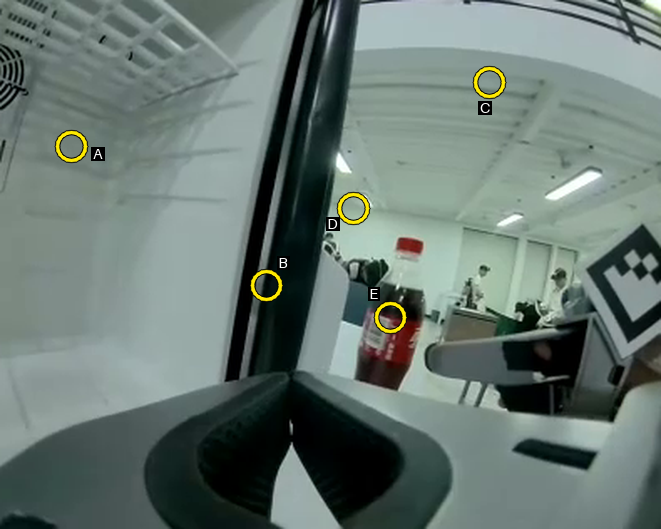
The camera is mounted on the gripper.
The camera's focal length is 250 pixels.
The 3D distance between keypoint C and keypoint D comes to 139.6 inches.
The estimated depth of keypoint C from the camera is 64.8 inches.
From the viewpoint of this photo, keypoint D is 199.7 inches away.
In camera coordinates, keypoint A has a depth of 6.5 inches.
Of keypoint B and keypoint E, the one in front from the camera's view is keypoint B.
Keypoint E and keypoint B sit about 5.5 inches from each other.
